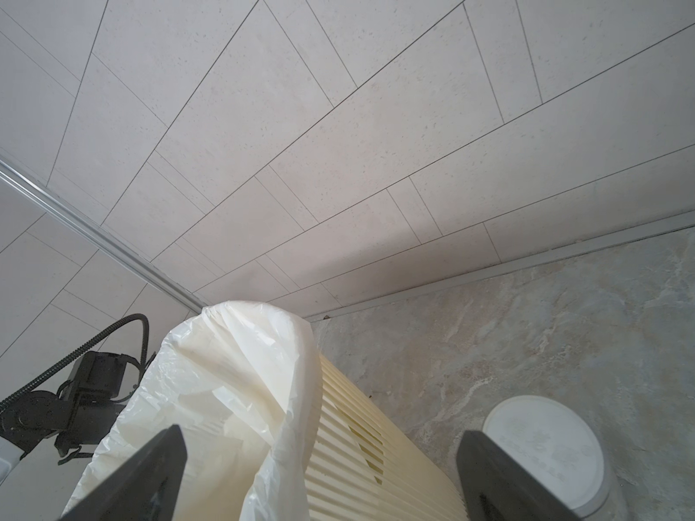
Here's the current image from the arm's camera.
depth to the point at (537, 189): 426 millimeters
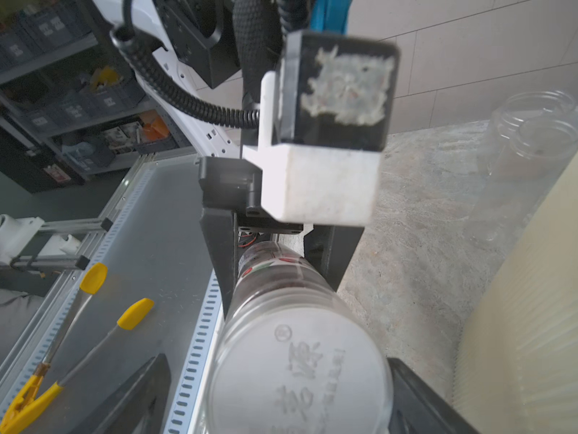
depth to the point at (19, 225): 707 millimeters
